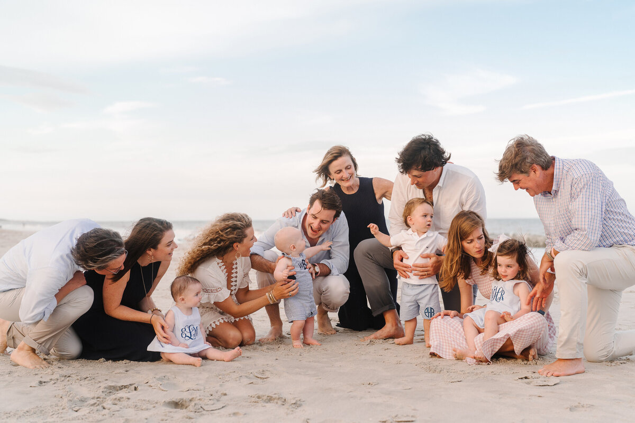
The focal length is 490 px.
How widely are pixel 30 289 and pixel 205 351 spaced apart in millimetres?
1281

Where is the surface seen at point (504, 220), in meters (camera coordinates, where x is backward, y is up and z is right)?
(-43.81, -0.83, 16.68)

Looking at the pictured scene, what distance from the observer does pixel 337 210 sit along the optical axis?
4465mm

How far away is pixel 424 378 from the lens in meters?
3.22

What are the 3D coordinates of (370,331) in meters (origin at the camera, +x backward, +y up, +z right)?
(-4.99, -1.22, 0.54)

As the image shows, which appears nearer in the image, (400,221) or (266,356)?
(266,356)

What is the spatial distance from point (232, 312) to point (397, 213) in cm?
179

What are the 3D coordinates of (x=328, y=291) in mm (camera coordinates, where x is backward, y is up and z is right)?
(-4648, -754, 103)

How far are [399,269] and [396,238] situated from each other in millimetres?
283

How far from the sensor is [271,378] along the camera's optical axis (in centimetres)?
323

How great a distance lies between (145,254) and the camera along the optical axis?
3.81m

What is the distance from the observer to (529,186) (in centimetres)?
354

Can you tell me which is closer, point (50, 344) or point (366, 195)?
point (50, 344)

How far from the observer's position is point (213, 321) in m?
4.24

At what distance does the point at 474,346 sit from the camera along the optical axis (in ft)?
12.0

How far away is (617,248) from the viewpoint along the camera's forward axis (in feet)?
11.3

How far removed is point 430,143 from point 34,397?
347 centimetres

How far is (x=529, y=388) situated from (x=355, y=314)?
226cm

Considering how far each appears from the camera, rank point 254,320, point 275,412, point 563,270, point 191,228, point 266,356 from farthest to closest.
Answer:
point 191,228
point 254,320
point 266,356
point 563,270
point 275,412

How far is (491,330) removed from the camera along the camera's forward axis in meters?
3.58

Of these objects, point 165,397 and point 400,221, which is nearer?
point 165,397

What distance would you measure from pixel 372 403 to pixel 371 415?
195 mm

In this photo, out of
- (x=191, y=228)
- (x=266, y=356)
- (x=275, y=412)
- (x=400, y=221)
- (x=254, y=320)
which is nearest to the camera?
(x=275, y=412)
